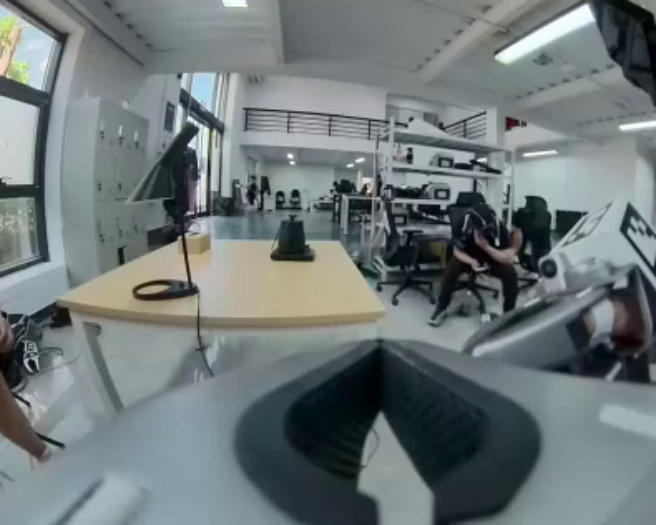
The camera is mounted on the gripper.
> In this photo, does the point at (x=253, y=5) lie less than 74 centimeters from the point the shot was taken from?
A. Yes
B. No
B
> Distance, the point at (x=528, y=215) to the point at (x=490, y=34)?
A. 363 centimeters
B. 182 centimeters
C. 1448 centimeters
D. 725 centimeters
B
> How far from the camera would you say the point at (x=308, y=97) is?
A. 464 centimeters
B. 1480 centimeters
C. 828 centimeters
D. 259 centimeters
A
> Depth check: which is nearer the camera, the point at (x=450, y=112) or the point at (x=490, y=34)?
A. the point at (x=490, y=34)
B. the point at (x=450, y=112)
A
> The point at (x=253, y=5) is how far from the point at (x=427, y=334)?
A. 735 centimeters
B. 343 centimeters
B
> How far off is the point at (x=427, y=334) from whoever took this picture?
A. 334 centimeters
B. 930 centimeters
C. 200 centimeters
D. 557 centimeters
C
